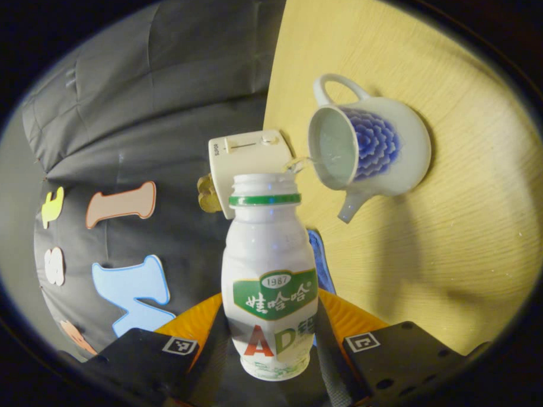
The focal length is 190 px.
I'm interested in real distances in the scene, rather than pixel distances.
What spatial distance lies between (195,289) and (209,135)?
62.0 cm

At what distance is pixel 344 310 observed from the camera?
90 millimetres

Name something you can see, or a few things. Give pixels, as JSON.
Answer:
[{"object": "teapot", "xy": [369, 147]}, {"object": "wooden table", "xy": [449, 189]}, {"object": "water bottle", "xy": [268, 272]}]

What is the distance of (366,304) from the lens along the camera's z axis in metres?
0.240

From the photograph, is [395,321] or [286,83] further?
[286,83]

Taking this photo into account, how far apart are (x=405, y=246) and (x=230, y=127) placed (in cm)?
71.3

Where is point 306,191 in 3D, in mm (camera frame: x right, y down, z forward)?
(74, -30, 398)

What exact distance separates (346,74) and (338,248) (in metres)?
0.309

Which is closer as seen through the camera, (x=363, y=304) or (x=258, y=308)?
(x=258, y=308)

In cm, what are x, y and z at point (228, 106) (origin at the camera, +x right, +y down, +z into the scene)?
(-15.4, -40.0, 60.3)

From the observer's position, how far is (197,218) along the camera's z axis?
22.17 inches

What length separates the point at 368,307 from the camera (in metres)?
0.233

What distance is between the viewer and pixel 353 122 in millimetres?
89

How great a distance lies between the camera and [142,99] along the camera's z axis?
0.443m

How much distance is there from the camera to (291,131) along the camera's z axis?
40.6 centimetres

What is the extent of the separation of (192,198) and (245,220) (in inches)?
21.92

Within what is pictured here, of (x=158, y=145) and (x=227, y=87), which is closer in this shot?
(x=227, y=87)

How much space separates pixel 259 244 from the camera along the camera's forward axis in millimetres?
87
